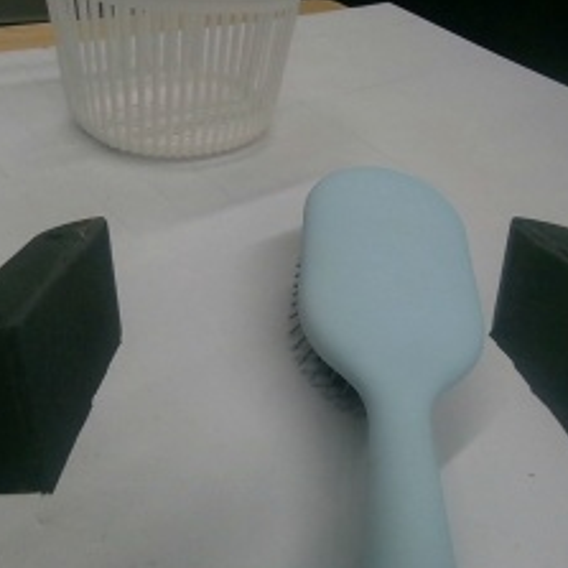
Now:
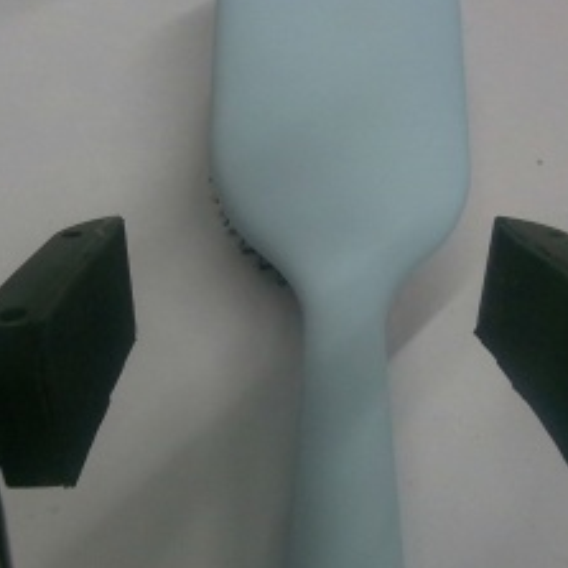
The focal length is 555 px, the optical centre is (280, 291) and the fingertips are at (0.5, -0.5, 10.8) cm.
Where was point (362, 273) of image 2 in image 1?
[412, 379]
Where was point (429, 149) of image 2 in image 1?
[452, 306]
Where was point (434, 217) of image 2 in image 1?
[461, 351]
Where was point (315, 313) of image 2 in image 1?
[377, 404]
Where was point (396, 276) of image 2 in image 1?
[435, 386]
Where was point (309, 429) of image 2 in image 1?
[376, 489]
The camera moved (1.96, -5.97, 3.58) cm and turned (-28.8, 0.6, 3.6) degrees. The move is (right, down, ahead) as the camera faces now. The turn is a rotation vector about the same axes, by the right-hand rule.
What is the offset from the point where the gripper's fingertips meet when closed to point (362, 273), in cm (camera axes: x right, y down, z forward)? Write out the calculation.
In image 1: (412, 379)
Lens distortion: small
With the camera's turn undone = (412, 379) rotated by (28.8, -0.6, -3.6) degrees = (409, 83)
Parallax in y = 83 - 273 = -190 px
Pixels from centre = 83 - 291 = -208 px
Depth = (focal length · move down - pixels from centre · move ahead) / parallax = (555 · (-5.97) - (-208) · 3.58) / (-190) = (-3313.35 - (-744.64)) / (-190) = -2568.71 / (-190) = 13.5 cm
Right of the camera = (x - centre x) · depth / focal length = (362 - 280) · 13.5 / 555 = 2.0 cm
Down from the camera = (y - centre y) · depth / focal length = (273 - 291) · 13.5 / 555 = -0.4 cm
From the fingertips = (right, down, depth) - fingertips = (2.0, -0.4, 13.5) - (0.5, -0.5, 10.8) = (1.5, 0.1, 2.7) cm
Would the fingertips close on that exact spot? no
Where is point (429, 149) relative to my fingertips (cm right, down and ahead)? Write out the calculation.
In image 1: (452, 306)
Lens distortion: small
With the camera's turn undone = (452, 306) rotated by (28.8, -0.6, -3.6) degrees = (458, -7)
Parallax in y = -7 - 149 = -156 px
Pixels from centre = -7 - 291 = -298 px
Depth = (focal length · move down - pixels from centre · move ahead) / parallax = (555 · (-5.97) - (-298) · 3.58) / (-156) = (-3313.35 - (-1066.84)) / (-156) = -2246.51 / (-156) = 14.4 cm
Right of the camera = (x - centre x) · depth / focal length = (429 - 280) · 14.4 / 555 = 3.9 cm
Down from the camera = (y - centre y) · depth / focal length = (149 - 291) · 14.4 / 555 = -3.7 cm
From the fingertips = (right, down, depth) - fingertips = (3.9, -3.7, 14.4) - (0.5, -0.5, 10.8) = (3.4, -3.2, 3.6) cm
Would the fingertips close on that exact spot? no
